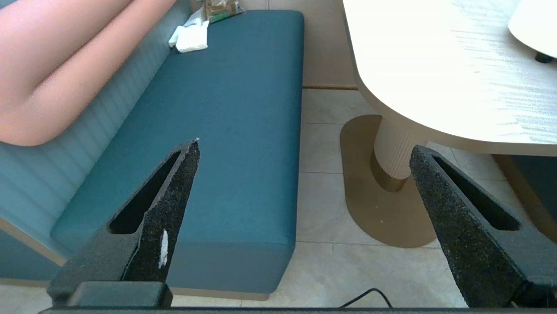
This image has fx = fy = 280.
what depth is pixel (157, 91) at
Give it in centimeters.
88.7cm
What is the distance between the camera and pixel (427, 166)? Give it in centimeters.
11.4cm
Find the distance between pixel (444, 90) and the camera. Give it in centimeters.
40.4cm
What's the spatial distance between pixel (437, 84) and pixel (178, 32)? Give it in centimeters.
101.0cm
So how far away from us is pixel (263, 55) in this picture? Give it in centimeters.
100.7cm
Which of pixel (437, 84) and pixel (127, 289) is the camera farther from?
pixel (437, 84)
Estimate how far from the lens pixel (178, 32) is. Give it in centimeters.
110.2cm
